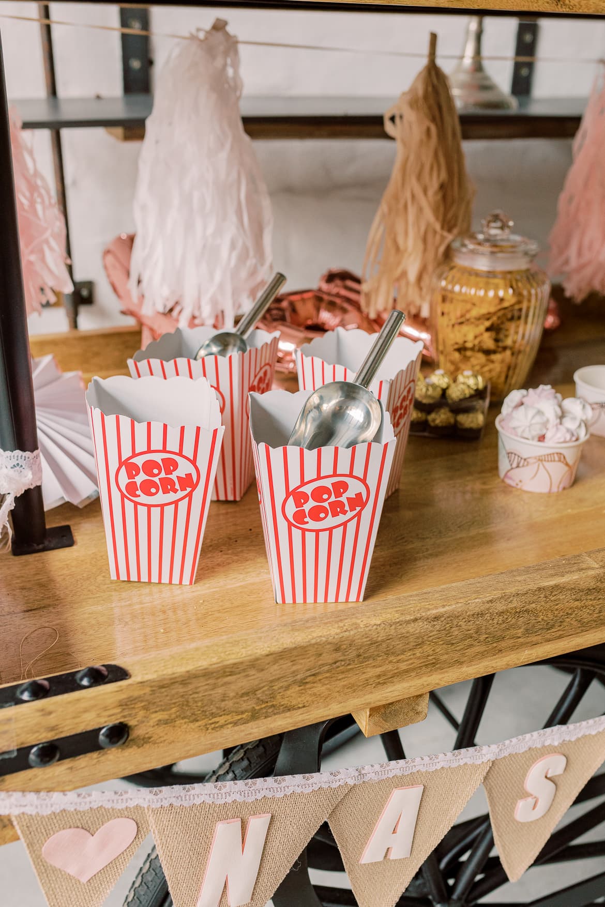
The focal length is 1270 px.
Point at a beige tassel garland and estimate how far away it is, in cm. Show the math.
Position in the image: (419, 196)
Endpoints: (400, 307), (435, 35)
Size in the image = sqrt((435 - 400)^2 + (307 - 35)^2) = 274 px
Real size: about 30.3 cm
Depth = focal length * real size / size in the image = 1270 * 30.3 / 274 = 140.4 cm
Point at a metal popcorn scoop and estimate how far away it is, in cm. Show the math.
Position in the image: (346, 403)
Endpoints: (311, 450), (404, 316)
Size in the image = sqrt((404 - 311)^2 + (450 - 316)^2) = 163 px
Real size: about 12.4 cm
Depth = focal length * real size / size in the image = 1270 * 12.4 / 163 = 96.6 cm
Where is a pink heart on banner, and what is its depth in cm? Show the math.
Position in the image: (89, 847)
Endpoints: (46, 862), (136, 832)
Size in the image = sqrt((136 - 46)^2 + (862 - 832)^2) = 95 px
Real size: about 7.0 cm
Depth = focal length * real size / size in the image = 1270 * 7.0 / 95 = 93.6 cm
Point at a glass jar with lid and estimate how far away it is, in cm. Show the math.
Position in the image: (490, 306)
Endpoints: (492, 396), (495, 211)
Size in the image = sqrt((495 - 492)^2 + (396 - 211)^2) = 185 px
Real size: about 18.6 cm
Depth = focal length * real size / size in the image = 1270 * 18.6 / 185 = 127.7 cm
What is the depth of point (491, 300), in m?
1.26
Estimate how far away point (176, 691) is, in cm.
91.1
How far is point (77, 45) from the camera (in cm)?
173.9
